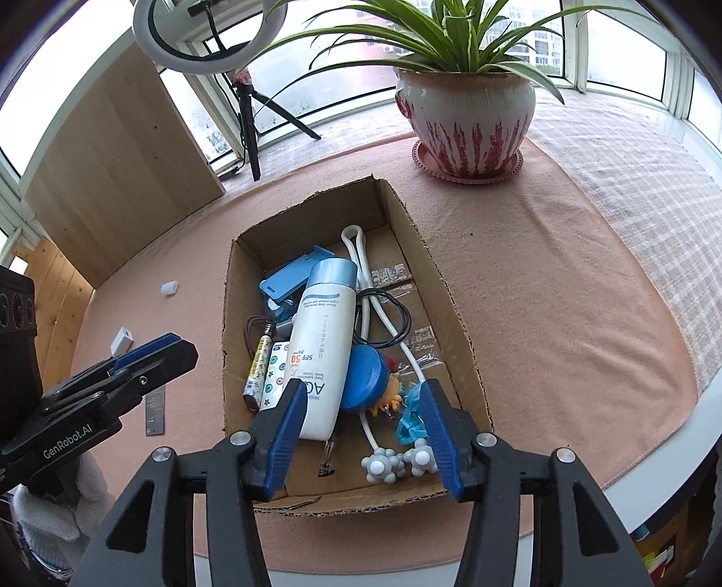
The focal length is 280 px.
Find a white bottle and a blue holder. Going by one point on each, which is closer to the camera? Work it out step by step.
White bottle: at (321, 337), depth ≈ 19.0 cm
Blue holder: at (292, 278), depth ≈ 26.6 cm
Compare the depths: 19.0 < 26.6
Answer: white bottle
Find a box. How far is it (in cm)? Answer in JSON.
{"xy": [400, 259], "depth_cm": 26.5}
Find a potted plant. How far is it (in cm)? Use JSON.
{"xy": [467, 98], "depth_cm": 18.4}
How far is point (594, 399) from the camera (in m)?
0.160
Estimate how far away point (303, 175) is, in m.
0.399
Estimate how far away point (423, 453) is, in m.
0.141
